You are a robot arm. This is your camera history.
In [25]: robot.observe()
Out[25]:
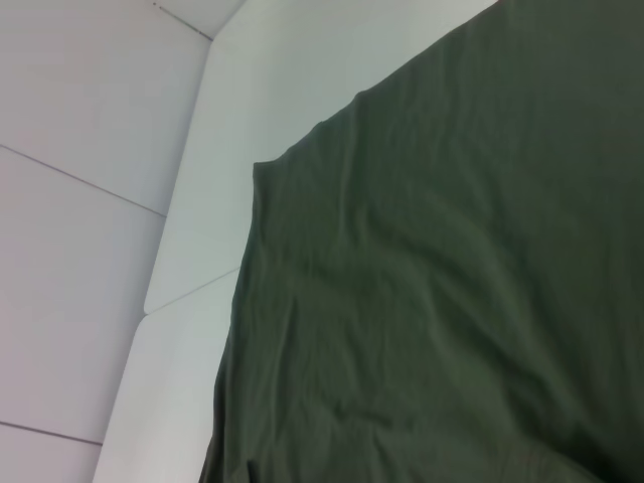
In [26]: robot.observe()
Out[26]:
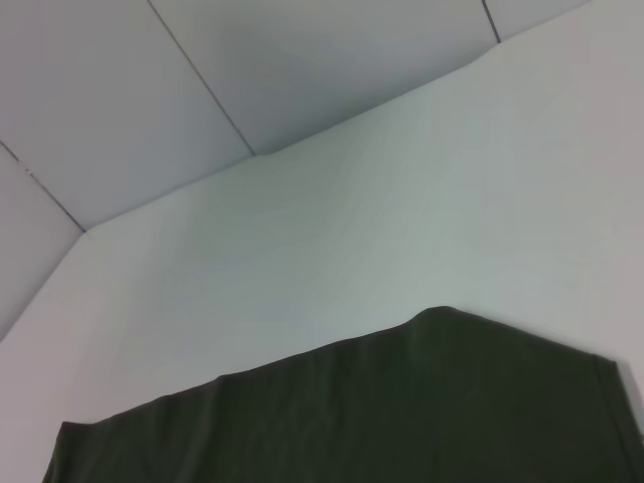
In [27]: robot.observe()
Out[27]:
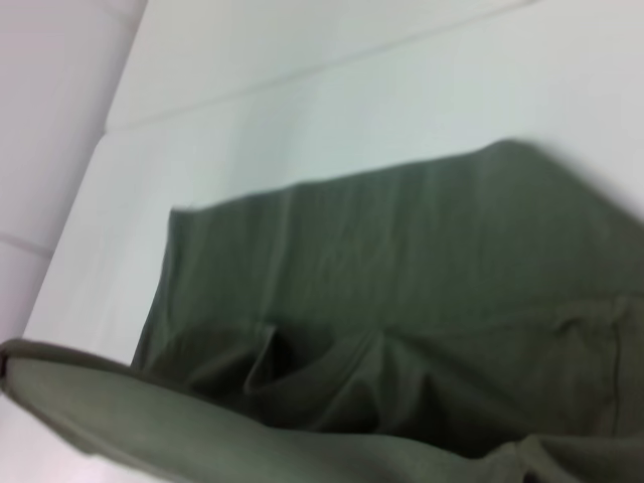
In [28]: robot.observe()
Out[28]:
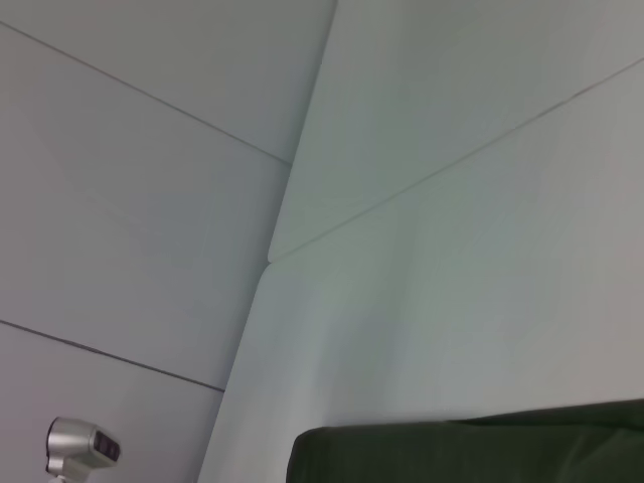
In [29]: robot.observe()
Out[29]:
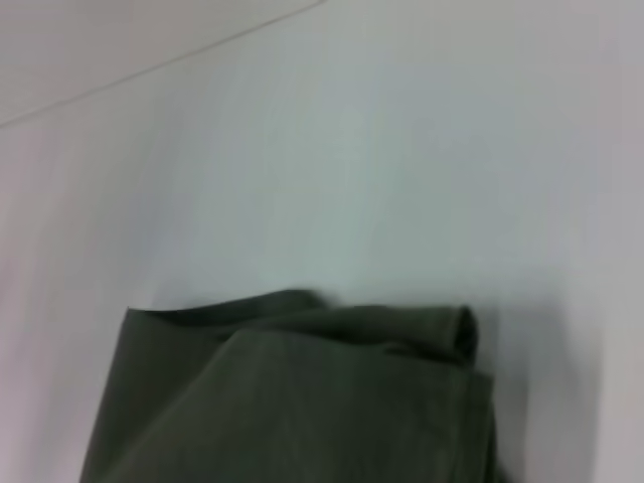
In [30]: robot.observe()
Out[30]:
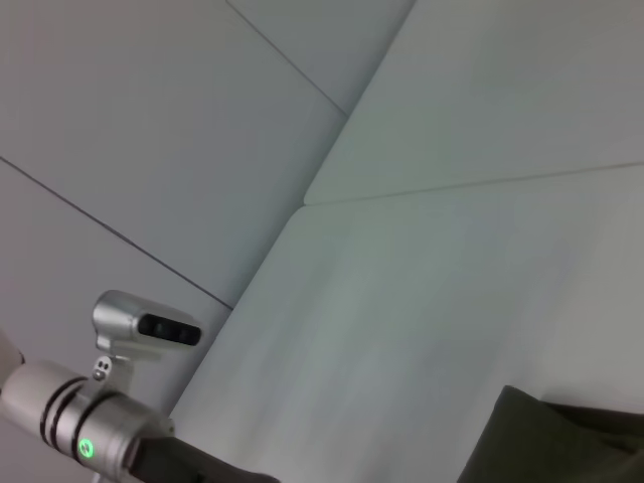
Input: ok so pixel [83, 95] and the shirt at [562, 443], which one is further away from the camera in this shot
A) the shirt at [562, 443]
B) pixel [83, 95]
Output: B
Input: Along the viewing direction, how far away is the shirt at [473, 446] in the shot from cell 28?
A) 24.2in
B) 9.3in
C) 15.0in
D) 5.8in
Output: C
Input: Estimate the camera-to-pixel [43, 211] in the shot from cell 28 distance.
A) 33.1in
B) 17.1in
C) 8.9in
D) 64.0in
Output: A
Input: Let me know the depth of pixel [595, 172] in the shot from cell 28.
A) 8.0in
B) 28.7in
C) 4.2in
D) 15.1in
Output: D
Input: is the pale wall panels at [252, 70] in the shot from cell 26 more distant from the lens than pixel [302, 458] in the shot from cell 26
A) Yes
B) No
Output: A
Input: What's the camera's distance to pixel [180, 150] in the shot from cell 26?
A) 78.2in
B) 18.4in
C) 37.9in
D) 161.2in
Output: C
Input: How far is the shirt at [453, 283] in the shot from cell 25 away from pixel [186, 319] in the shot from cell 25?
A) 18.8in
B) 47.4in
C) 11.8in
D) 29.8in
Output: A
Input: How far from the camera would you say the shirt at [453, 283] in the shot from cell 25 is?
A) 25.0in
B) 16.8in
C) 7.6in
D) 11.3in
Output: B
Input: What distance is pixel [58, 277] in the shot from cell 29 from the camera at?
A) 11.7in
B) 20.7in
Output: B
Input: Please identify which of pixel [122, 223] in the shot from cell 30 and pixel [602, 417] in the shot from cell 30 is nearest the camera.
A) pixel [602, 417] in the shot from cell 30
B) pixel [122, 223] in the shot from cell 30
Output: A
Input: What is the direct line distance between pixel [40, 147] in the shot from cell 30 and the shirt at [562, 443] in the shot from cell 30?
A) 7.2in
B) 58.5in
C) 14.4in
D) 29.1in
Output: D
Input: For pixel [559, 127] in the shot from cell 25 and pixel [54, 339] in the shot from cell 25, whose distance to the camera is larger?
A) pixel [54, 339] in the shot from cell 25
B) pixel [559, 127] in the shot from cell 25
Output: A
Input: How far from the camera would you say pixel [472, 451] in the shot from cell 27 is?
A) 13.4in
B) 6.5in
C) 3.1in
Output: A
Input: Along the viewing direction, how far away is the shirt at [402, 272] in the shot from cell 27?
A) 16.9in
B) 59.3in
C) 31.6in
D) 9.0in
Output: A
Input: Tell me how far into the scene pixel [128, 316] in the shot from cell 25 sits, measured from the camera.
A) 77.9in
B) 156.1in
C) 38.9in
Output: C
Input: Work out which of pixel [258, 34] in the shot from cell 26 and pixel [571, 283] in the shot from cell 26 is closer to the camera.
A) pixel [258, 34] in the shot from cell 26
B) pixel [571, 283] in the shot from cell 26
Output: B
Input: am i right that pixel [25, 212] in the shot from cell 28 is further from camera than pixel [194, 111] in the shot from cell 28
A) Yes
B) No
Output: B
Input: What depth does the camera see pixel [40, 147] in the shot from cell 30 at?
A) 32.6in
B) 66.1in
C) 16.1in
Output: A
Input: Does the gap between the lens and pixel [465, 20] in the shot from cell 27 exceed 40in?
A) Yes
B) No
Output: B
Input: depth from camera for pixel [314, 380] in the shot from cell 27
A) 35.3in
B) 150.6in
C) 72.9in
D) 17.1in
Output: D
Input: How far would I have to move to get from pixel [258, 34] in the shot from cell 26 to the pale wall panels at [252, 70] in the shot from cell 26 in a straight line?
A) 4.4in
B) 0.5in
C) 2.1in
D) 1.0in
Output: C
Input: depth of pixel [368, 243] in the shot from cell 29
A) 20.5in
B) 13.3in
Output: B
